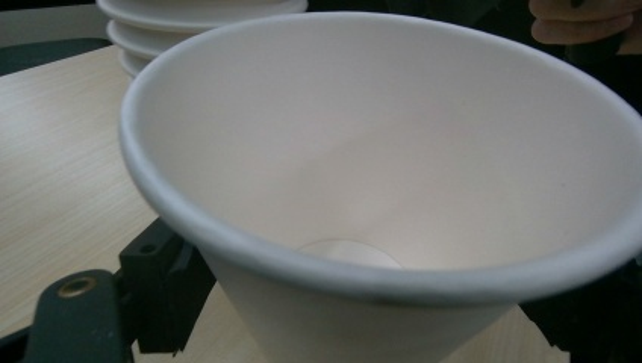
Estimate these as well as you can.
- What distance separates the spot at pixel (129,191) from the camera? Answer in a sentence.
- The spot at pixel (129,191) appears at a camera distance of 25.3 cm.
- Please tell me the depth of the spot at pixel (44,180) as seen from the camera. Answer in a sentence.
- Measured from the camera, the spot at pixel (44,180) is 25.8 cm away.
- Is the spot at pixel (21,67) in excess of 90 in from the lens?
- No.
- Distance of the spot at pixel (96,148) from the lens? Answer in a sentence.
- Measured from the camera, the spot at pixel (96,148) is 29.2 cm away.
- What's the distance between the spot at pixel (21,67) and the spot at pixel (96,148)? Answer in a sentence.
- In the real scene, the spot at pixel (21,67) and the spot at pixel (96,148) are separated by 93.6 cm, point to point.
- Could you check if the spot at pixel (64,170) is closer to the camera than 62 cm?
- Yes.
